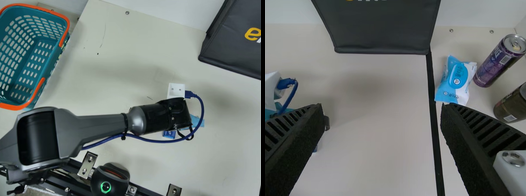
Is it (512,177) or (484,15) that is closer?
(512,177)

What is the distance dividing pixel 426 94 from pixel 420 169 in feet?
0.651

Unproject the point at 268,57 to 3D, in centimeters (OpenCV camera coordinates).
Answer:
(-40.3, -13.0, 53.4)

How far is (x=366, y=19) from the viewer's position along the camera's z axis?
43.8 cm

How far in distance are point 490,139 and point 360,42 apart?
497mm

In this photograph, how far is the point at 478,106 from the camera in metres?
0.477

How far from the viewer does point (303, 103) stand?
1.543ft

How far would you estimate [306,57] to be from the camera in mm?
536

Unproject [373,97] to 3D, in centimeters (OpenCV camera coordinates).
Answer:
(-6.4, -0.1, 48.2)

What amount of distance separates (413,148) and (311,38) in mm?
487

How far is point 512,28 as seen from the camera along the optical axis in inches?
24.04

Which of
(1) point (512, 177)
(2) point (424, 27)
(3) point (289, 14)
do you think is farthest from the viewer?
(3) point (289, 14)

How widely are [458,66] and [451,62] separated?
25mm

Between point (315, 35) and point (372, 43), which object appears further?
point (315, 35)

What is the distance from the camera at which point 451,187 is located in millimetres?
389

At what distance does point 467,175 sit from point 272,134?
91mm

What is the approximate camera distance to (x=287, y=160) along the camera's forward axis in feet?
0.237

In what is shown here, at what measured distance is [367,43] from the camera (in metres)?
0.517

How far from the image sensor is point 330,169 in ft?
1.316

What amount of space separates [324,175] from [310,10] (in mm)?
508

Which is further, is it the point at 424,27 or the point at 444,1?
the point at 444,1

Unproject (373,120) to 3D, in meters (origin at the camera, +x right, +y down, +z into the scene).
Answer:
(-0.059, 0.060, 0.453)

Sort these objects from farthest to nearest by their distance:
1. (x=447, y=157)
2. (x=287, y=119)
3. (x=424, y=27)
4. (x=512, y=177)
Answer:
(x=424, y=27) > (x=447, y=157) > (x=287, y=119) > (x=512, y=177)
